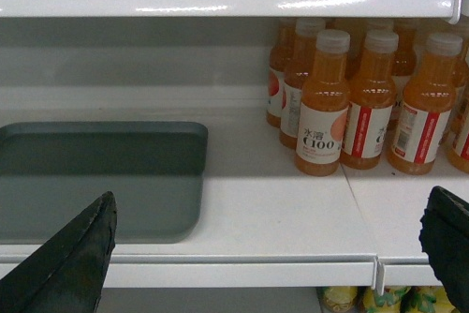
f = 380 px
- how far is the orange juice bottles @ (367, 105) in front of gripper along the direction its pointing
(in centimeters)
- That'd be 36.4 centimeters.
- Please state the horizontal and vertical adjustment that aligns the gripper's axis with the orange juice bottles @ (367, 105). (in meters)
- Go 0.162 meters right and 0.167 meters down.
